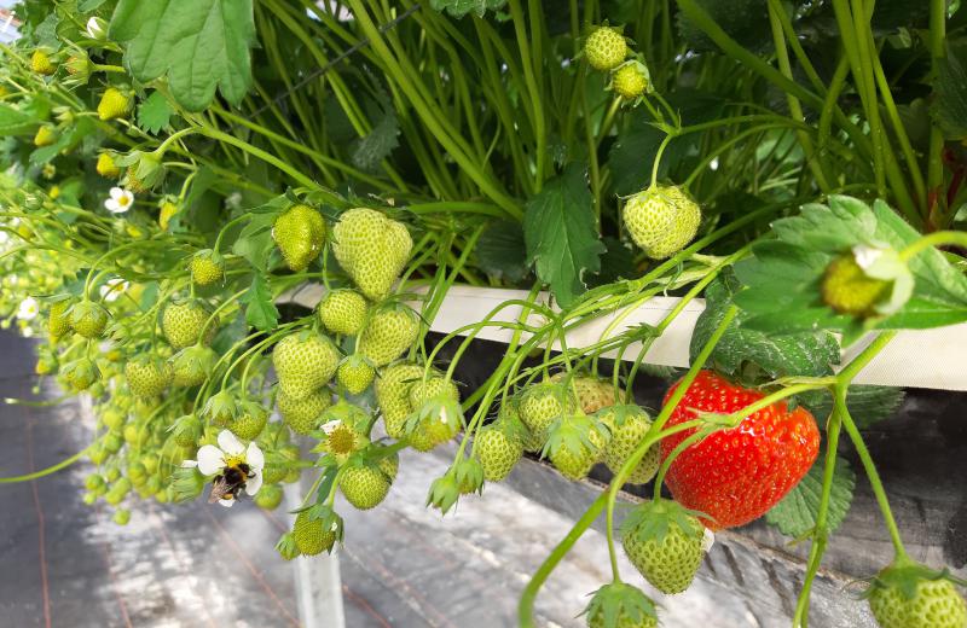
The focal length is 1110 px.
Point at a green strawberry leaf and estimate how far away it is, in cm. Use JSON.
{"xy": [759, 342], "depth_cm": 32.2}
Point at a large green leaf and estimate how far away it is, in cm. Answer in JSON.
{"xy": [563, 233], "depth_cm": 44.9}
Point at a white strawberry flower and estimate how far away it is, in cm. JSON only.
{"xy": [229, 460], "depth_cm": 44.9}
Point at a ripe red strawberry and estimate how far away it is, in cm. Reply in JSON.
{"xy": [737, 453], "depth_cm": 33.9}
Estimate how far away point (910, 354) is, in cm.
31.4
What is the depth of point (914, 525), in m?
0.377
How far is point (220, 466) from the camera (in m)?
0.445
